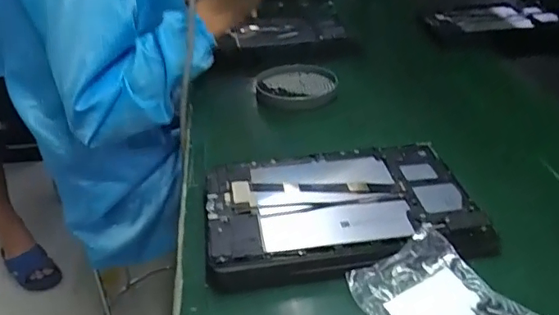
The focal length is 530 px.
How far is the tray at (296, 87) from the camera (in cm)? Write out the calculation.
Edge pixels: (254, 87), (337, 87)
True size ≈ 12.0 cm
Size in the image = 337 - 254 = 83 px
Distance from the camera = focal length * true size / size in the image = 530 * 12.0 / 83 = 76.6 cm
